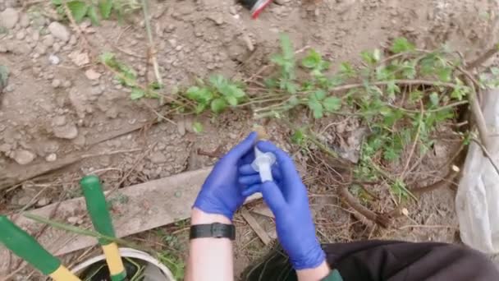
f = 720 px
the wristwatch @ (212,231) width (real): 2 cm.
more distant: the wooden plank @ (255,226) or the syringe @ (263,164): The wooden plank.
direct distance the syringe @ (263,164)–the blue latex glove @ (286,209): 7 cm.
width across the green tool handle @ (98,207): 3 cm.
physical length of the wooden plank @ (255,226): 8 cm.
